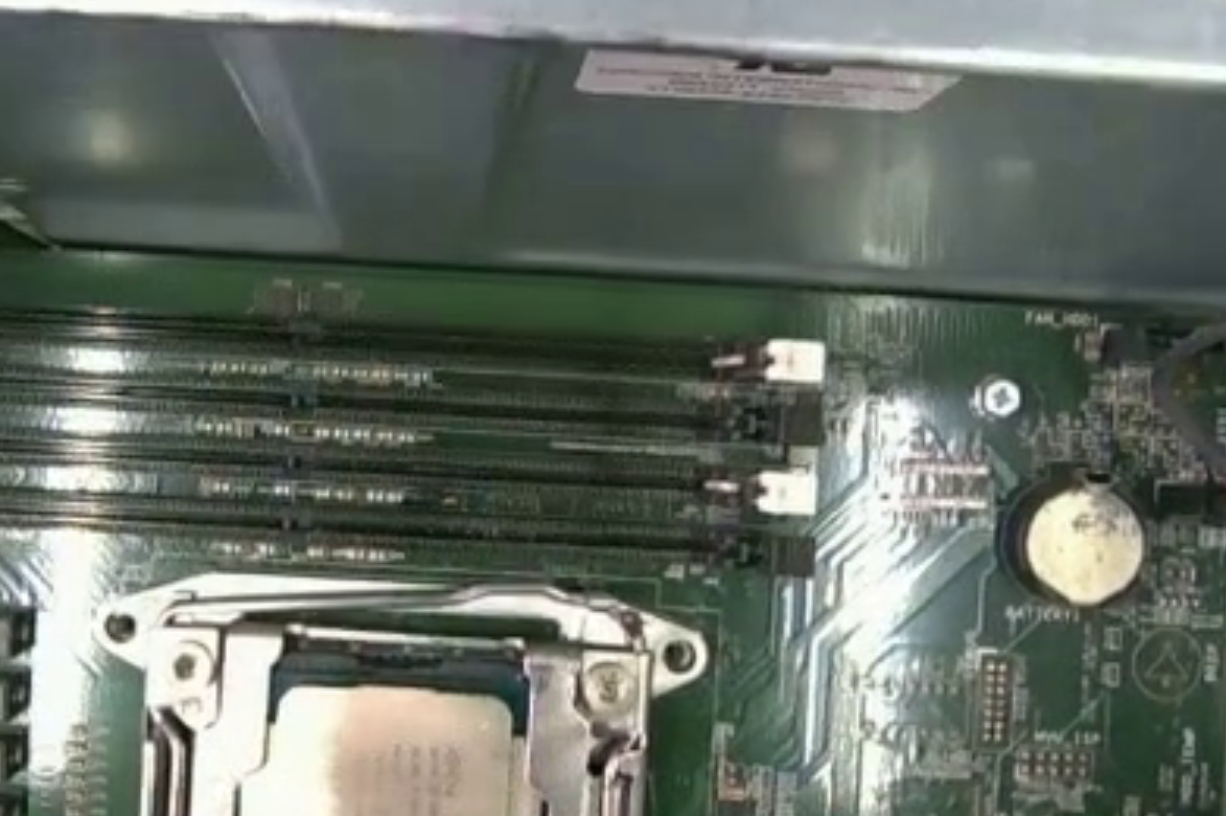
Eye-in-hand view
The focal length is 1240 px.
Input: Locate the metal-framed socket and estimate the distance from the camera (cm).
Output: (164, 742), 20.8 centimetres
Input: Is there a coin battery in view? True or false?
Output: True.
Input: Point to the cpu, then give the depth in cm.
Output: (362, 805), 20.5 centimetres
